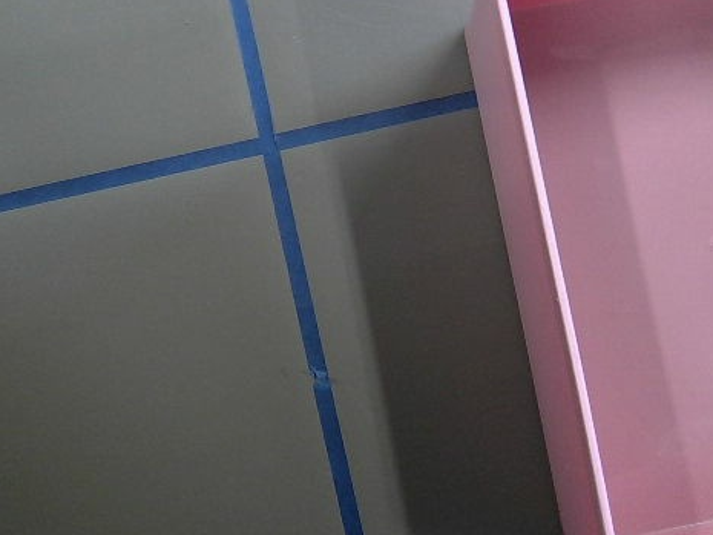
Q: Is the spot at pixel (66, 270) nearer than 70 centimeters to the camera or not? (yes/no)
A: Yes.
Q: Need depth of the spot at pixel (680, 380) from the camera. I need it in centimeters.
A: 41
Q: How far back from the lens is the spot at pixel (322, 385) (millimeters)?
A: 406
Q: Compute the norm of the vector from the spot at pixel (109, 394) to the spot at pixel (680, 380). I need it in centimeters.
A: 32
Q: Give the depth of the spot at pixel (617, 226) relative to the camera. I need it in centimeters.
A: 41
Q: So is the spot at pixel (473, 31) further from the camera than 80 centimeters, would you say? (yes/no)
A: No.
